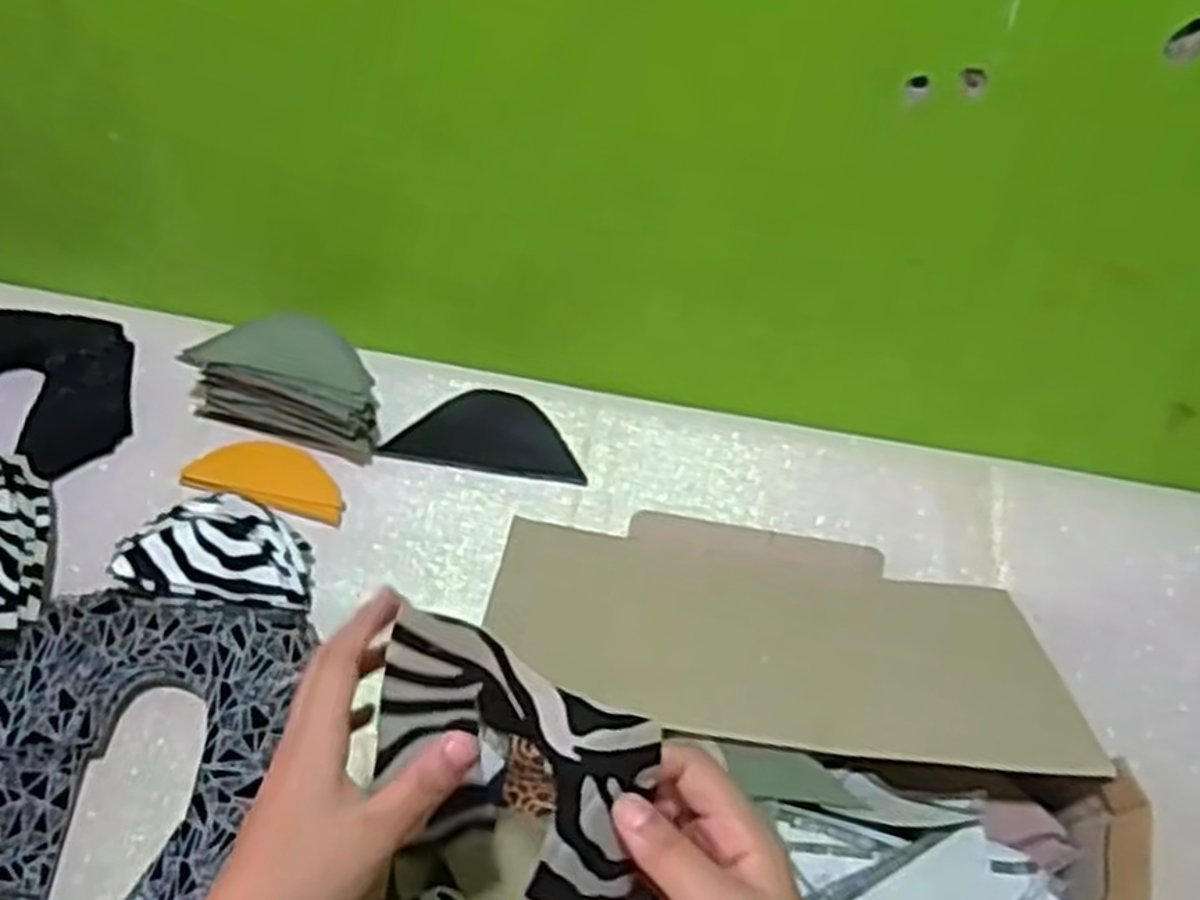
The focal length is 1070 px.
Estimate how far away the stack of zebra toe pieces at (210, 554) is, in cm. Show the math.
Opposite edges: (109, 561), (313, 585)
Actual size ~ 12.7 cm
Size in pixels = sqrt((313 - 109)**2 + (585 - 561)**2) = 205 px
Depth = focal length * actual size / size in pixels = 1070 * 12.7 / 205 = 66.3 cm
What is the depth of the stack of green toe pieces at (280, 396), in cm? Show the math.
Opposite edges: (182, 351), (378, 409)
Actual size ~ 13.7 cm
Size in pixels = sqrt((378 - 182)**2 + (409 - 351)**2) = 204 px
Depth = focal length * actual size / size in pixels = 1070 * 13.7 / 204 = 71.9 cm
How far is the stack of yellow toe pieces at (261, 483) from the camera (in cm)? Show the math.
Opposite edges: (182, 468), (343, 512)
Actual size ~ 11.1 cm
Size in pixels = sqrt((343 - 182)**2 + (512 - 468)**2) = 167 px
Depth = focal length * actual size / size in pixels = 1070 * 11.1 / 167 = 71.1 cm
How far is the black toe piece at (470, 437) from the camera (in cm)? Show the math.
Opposite edges: (378, 447), (587, 478)
Actual size ~ 14.7 cm
Size in pixels = sqrt((587 - 378)**2 + (478 - 447)**2) = 211 px
Depth = focal length * actual size / size in pixels = 1070 * 14.7 / 211 = 74.5 cm
